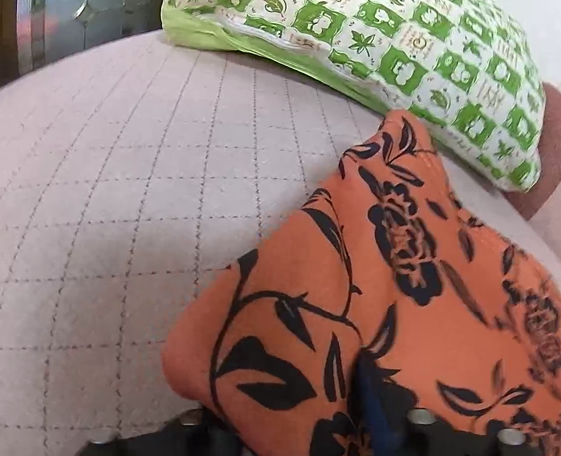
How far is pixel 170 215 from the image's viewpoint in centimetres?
16.9

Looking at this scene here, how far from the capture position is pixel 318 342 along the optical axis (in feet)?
0.299

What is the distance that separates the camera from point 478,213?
28.6 cm

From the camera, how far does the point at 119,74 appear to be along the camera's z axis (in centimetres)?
26.6

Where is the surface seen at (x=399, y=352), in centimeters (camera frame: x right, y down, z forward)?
(5.2, 5.4, 12.0)

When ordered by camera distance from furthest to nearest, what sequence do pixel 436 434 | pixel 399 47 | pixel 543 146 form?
pixel 543 146
pixel 399 47
pixel 436 434

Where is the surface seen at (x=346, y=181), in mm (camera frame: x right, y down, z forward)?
(33, -24, 154)

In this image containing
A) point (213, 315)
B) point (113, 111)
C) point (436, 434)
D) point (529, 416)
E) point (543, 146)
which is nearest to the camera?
point (436, 434)

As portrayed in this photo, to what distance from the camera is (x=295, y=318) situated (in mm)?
92

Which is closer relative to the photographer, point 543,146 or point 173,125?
point 173,125

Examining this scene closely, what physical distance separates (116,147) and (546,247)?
21.11 inches

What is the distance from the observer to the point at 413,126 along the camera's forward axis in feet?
0.629

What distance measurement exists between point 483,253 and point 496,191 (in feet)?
0.780

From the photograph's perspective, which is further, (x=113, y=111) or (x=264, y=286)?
(x=113, y=111)

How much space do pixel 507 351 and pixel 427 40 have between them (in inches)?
11.62

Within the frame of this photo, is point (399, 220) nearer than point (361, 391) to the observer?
No

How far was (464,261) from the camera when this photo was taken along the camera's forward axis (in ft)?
0.584

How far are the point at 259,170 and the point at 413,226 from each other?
0.360 feet

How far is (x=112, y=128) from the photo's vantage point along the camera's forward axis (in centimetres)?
20.7

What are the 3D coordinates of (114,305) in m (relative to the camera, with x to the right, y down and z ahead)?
(-0.079, 0.033, 0.126)

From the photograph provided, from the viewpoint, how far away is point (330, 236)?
0.117 m

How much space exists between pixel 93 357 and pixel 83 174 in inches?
4.71

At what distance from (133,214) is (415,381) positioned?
170mm
